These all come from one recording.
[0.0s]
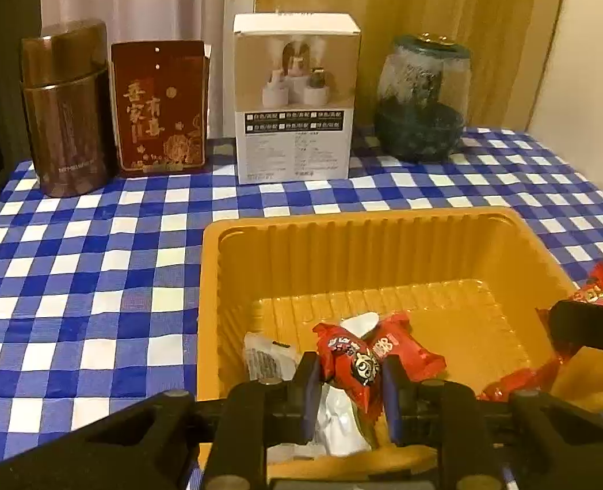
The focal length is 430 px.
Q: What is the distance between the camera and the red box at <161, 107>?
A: approximately 18.0 in
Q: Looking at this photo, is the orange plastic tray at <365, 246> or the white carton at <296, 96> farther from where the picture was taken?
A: the white carton
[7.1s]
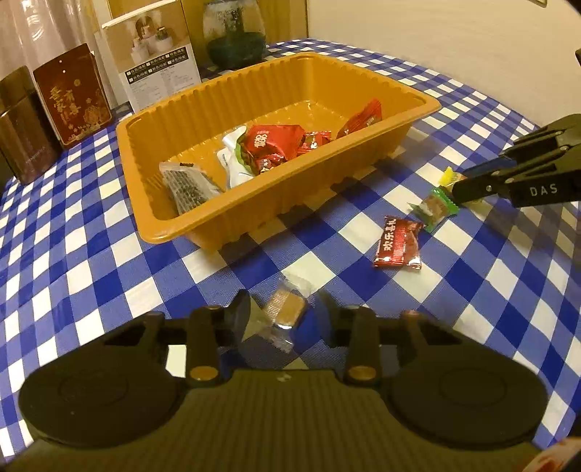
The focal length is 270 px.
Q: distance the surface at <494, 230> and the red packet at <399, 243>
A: approximately 4.2 in
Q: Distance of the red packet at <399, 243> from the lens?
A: approximately 7.0 in
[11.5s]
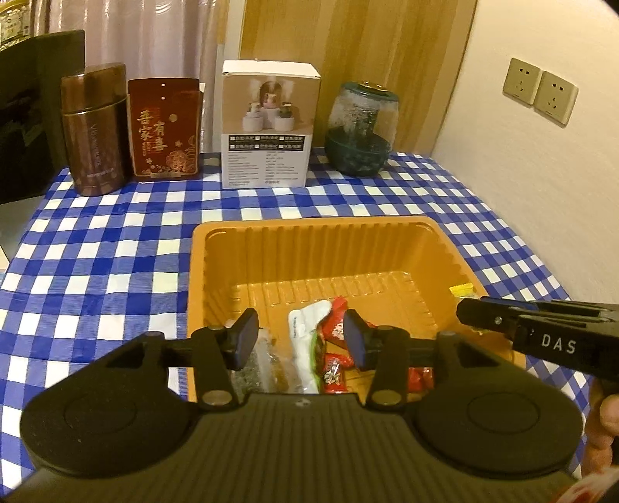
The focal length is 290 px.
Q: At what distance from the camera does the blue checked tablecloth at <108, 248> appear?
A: approximately 11.7 in
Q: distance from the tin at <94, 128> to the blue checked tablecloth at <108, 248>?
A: approximately 7.0 in
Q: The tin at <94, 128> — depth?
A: approximately 12.1 in
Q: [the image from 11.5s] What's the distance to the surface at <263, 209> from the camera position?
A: approximately 15.9 in
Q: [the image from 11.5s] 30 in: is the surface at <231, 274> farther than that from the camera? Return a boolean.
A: false
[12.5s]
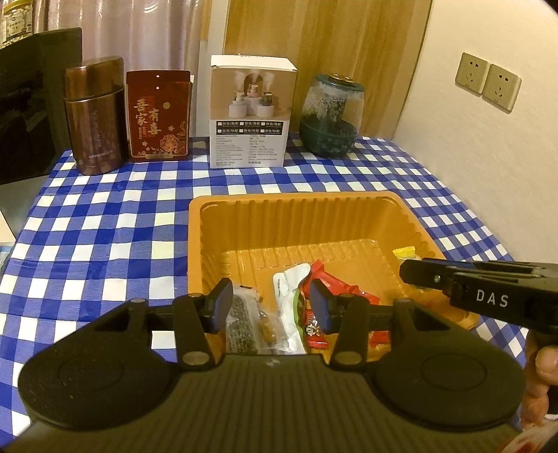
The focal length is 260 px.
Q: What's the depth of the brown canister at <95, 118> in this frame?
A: approximately 12.7 in
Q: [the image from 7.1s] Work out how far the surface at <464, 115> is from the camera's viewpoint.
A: approximately 12.6 in
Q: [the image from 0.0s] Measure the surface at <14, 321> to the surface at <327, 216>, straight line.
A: approximately 11.4 in
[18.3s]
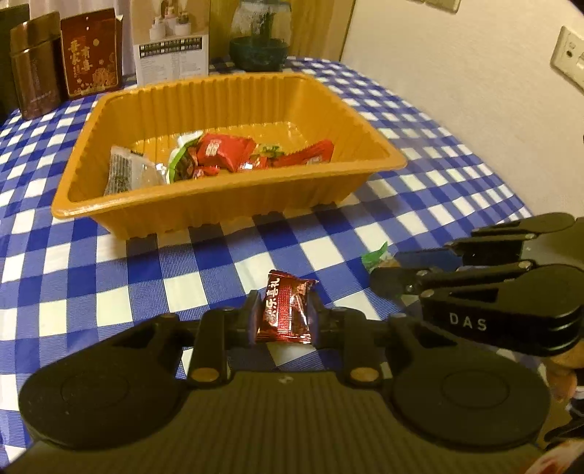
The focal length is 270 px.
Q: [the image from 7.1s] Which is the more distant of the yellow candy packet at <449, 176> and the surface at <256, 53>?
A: the surface at <256, 53>
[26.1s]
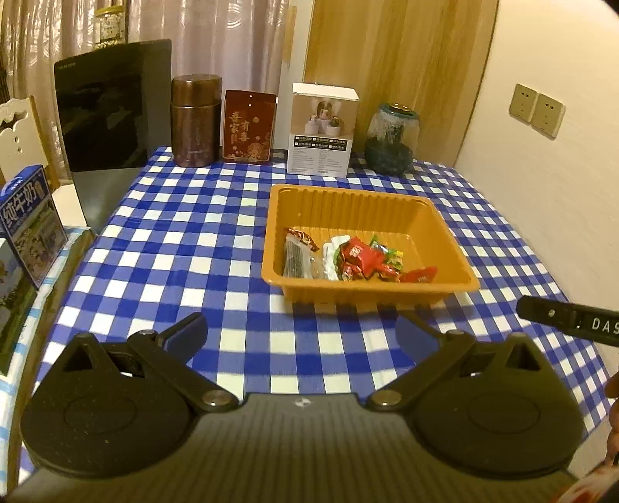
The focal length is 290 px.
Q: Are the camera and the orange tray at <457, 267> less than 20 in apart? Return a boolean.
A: true
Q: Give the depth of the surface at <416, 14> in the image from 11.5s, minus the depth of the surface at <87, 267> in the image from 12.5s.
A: 6.8 in
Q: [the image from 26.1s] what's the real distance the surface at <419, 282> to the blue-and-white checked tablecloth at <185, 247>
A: approximately 12.7 in
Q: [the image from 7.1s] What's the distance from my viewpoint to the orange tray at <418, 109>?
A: approximately 7.9 in
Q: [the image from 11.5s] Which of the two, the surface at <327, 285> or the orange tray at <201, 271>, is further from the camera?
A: the surface at <327, 285>
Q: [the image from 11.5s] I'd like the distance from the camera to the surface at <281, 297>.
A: approximately 11.7 in
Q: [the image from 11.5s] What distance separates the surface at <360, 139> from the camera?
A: approximately 18.1 in
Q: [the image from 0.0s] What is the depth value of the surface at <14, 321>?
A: approximately 12.2 in
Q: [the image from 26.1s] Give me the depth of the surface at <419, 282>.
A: approximately 13.3 in
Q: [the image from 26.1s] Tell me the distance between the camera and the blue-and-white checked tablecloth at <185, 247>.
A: approximately 15.7 in
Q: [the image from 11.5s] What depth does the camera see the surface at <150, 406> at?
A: approximately 2.0 in
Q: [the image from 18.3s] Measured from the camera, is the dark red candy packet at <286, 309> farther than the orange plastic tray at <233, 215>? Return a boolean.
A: false
